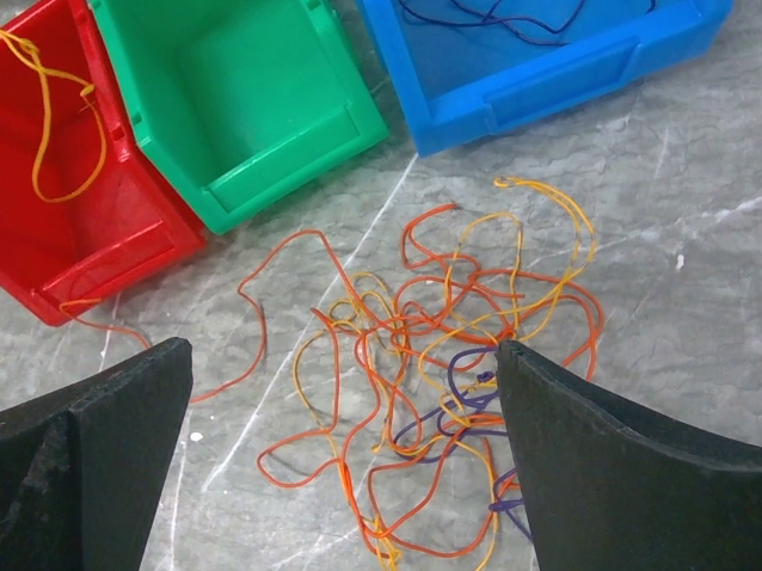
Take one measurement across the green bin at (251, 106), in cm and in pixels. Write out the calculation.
Physical size ≈ 12.3 cm
Opposite edges: (133, 127), (343, 32)
Size in the image = √((343 - 133)² + (127 - 32)²) = 230 px
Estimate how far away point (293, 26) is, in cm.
35.8
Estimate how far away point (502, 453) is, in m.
0.270
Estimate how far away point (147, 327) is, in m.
0.345
